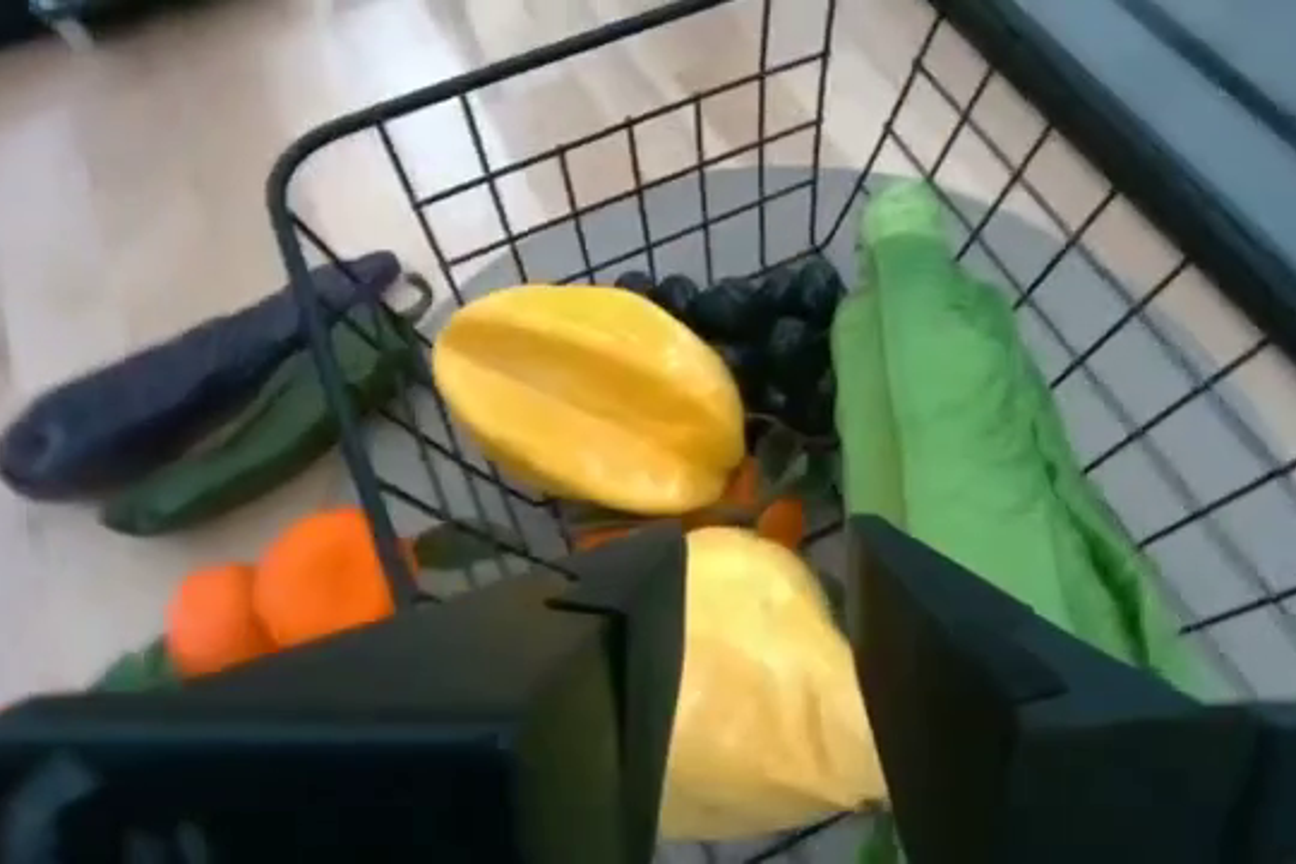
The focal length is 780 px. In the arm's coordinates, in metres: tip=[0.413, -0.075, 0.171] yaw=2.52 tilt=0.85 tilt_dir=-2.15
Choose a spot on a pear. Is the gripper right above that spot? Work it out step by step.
Pear: at (752, 697)
Spot straight below the gripper: (749, 662)
Error right in the image ~ 0.000 m
Error up in the image ~ -0.007 m
Image right, in the arm's axes = (cos(yaw), sin(yaw)) = (cos(2.52), sin(2.52)) = (-0.813, 0.582)
Image up, in the arm's axes = (-sin(yaw), cos(yaw)) = (-0.582, -0.813)
Move = error right * image right + error up * image up = 0.000 * (-0.813, 0.582) + (-0.007) * (-0.582, -0.813) = (0.004, 0.006) m
Goal = tip + move = (0.413, -0.075) + (0.004, 0.006) = (0.417, -0.069) m
Distance to move = sqrt(0.004**2 + 0.006**2) = 0.007 m
Lined up (within 0.02 m)? 0.007 < 0.02, so yes
